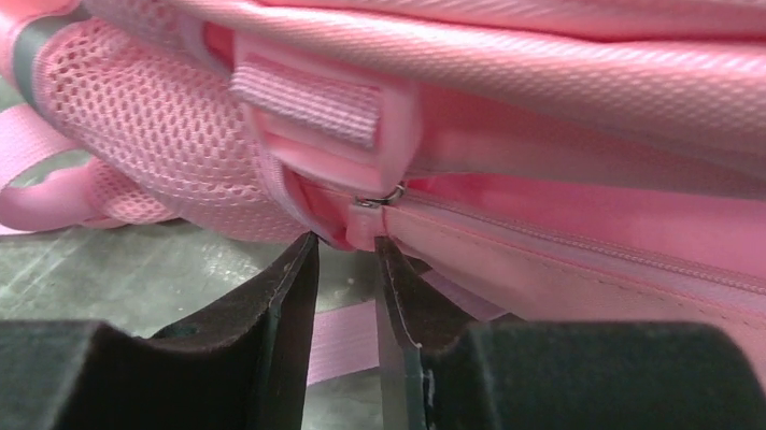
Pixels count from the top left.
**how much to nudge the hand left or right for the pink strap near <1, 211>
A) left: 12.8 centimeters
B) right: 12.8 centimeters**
A

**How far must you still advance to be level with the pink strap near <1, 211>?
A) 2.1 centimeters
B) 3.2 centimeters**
A

